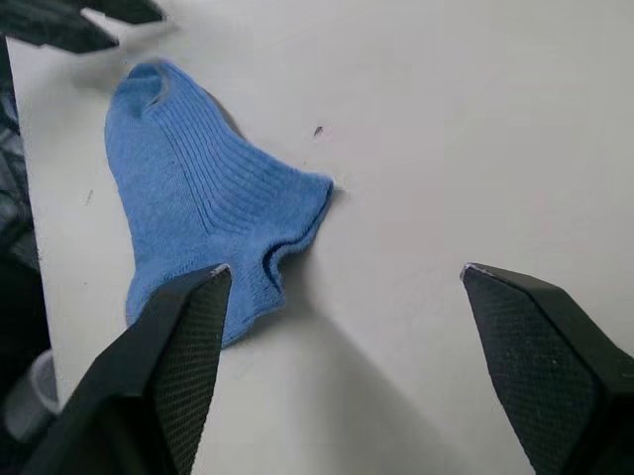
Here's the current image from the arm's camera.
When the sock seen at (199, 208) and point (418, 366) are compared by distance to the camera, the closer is point (418, 366).
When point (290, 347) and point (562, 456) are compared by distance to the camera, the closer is point (562, 456).
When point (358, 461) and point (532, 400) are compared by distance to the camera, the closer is point (532, 400).
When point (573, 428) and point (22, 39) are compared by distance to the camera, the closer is point (573, 428).
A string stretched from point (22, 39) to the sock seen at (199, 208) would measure 19.0 cm.
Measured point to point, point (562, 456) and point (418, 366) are 6.0 cm apart.
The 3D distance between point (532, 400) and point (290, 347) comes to 8.7 cm.
